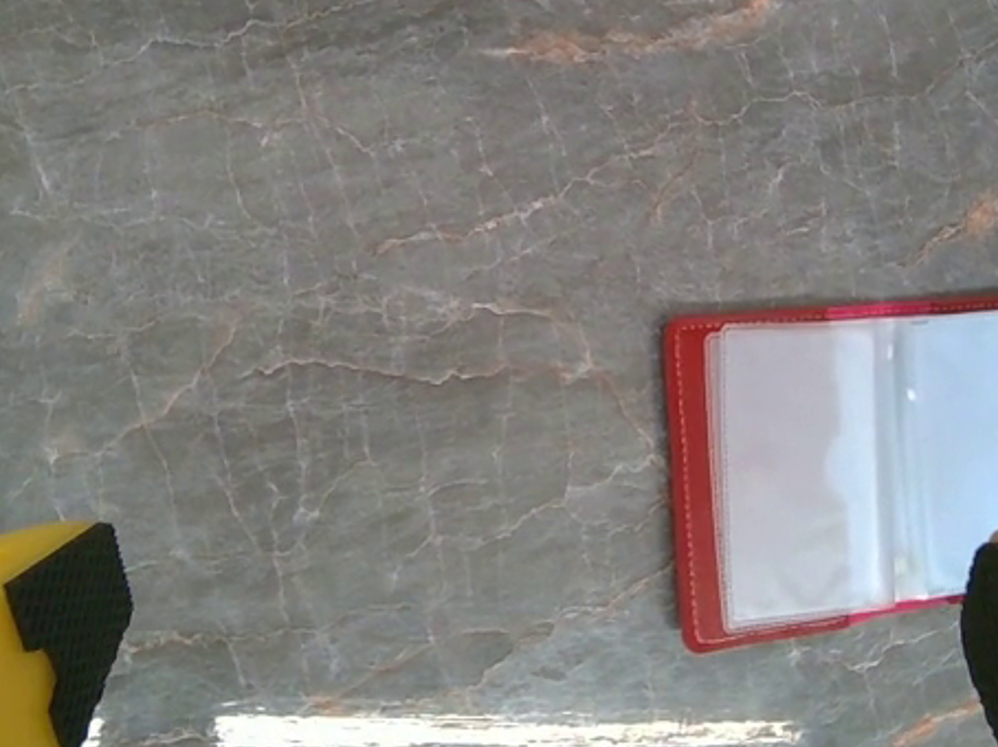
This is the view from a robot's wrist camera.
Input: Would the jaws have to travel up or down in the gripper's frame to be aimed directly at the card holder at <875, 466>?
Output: Down.
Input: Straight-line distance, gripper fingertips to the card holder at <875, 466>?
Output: 0.224 m.
